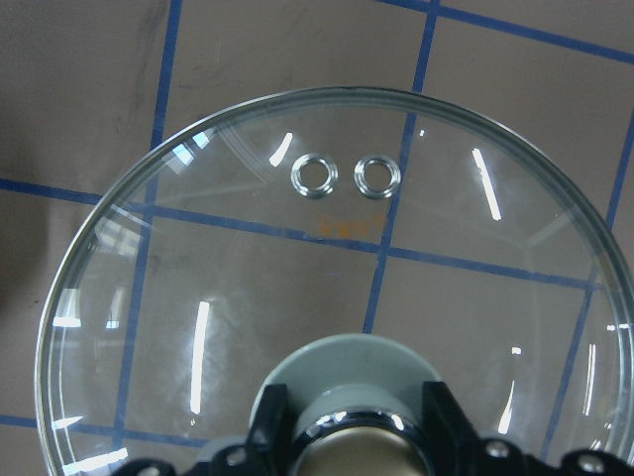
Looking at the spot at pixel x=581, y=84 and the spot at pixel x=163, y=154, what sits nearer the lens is the spot at pixel x=163, y=154.
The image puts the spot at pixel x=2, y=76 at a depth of 41.1 cm.
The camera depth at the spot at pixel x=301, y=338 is 40.7 cm.
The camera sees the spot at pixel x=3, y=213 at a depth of 42.9 cm.
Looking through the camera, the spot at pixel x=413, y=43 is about 44.0 cm away.
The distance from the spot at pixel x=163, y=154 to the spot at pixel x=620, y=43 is 48.3 cm.
